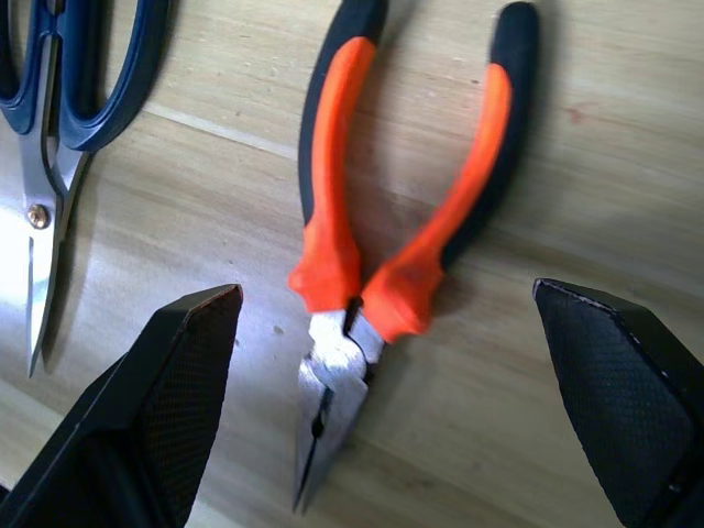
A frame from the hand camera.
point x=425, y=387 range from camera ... 5.5 inches.
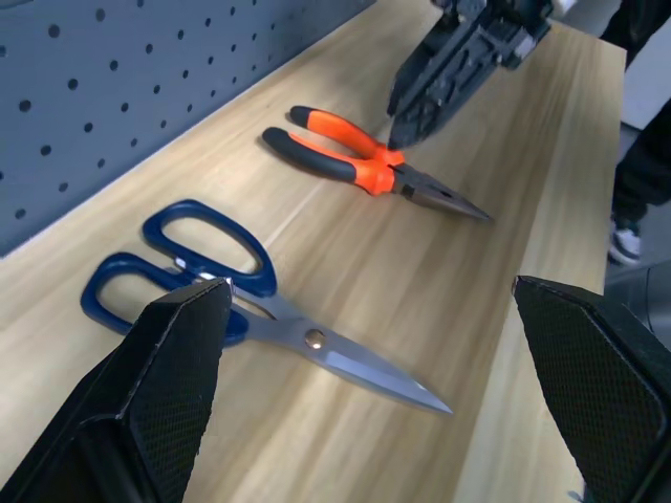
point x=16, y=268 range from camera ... 7.4 inches.
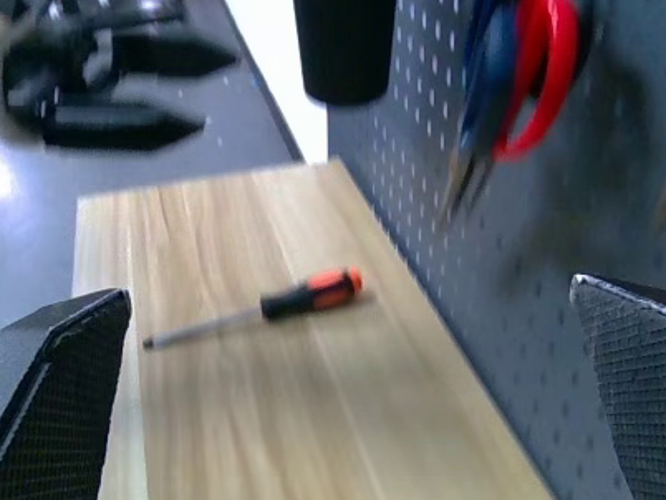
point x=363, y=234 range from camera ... 24.2 inches.
